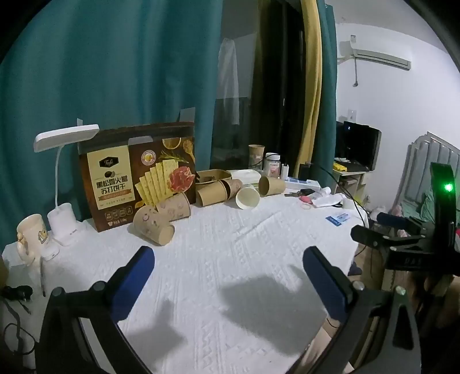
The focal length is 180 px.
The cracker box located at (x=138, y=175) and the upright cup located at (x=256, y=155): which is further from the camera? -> The upright cup.
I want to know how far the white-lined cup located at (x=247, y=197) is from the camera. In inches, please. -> 21.6 inches.
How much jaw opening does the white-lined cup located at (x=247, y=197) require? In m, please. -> 0.078 meters.
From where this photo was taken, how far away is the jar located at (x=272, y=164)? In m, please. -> 0.768 meters.
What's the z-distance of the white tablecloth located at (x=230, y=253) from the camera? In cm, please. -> 37.5 centimeters.
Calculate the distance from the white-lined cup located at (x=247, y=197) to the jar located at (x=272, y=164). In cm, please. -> 29.8 centimeters.
